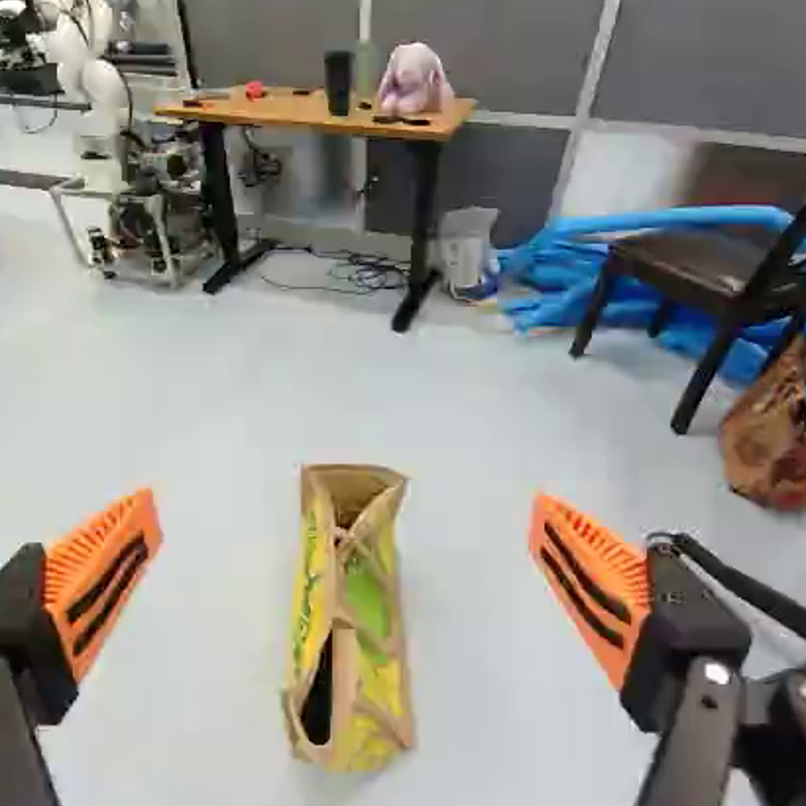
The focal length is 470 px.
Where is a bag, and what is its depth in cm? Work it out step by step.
Location: (771, 435)
Edge pixels: (764, 372), (785, 510)
Span in pixels = √((785 − 764)² + (510 − 372)²) = 140 px
Real span ≈ 36.6 cm
Depth = focal length × real span ÷ span in pixels = 470 × 36.6 ÷ 140 = 122.9 cm
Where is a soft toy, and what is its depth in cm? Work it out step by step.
Location: (413, 81)
Edge pixels: (379, 82), (443, 74)
Span in pixels = √((443 − 379)² + (82 − 74)²) = 64 px
Real span ≈ 20.0 cm
Depth = focal length × real span ÷ span in pixels = 470 × 20.0 ÷ 64 = 146.9 cm
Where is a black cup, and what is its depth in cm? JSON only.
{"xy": [339, 61], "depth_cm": 138.4}
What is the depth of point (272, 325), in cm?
180.2
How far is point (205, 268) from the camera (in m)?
2.168
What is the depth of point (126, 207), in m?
1.839
